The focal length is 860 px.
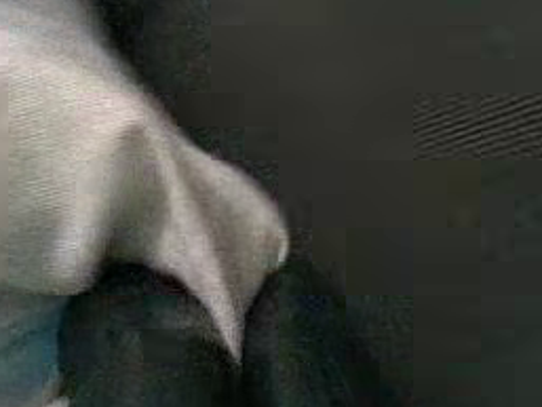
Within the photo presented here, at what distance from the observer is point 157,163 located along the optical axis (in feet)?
0.263

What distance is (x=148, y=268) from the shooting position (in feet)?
0.270

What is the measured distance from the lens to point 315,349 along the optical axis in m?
0.073

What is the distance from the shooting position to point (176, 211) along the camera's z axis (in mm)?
80

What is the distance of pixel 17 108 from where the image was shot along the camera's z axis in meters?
0.079

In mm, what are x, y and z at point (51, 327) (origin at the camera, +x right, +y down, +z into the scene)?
(-25, 14, 93)

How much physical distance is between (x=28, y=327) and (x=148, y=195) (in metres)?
0.024

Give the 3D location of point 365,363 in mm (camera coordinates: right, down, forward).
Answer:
(8, 14, 77)

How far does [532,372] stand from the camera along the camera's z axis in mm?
133

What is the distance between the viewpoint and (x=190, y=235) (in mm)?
80

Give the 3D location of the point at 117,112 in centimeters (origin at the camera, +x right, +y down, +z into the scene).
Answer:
(-1.5, -0.9, 8.1)

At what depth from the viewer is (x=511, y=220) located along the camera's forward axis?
14.1 cm

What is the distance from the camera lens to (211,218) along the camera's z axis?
81 millimetres
